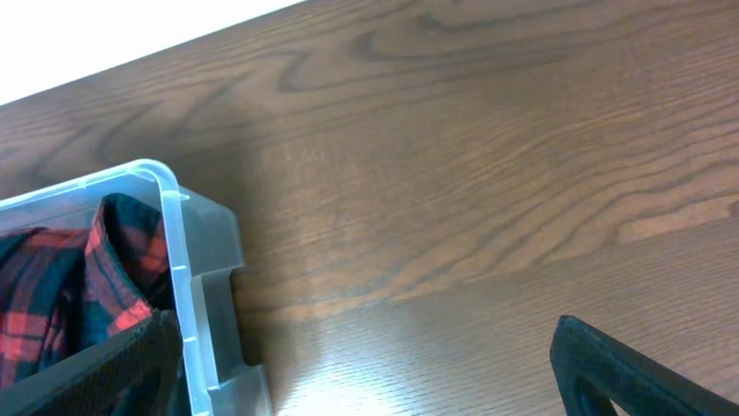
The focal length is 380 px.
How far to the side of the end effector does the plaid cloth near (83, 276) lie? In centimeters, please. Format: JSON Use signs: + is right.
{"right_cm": -20.0}
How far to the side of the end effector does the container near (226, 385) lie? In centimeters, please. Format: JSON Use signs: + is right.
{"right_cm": -10.9}
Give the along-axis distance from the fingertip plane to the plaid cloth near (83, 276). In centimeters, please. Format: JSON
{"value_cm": 14.4}
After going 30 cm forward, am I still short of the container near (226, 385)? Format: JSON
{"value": false}
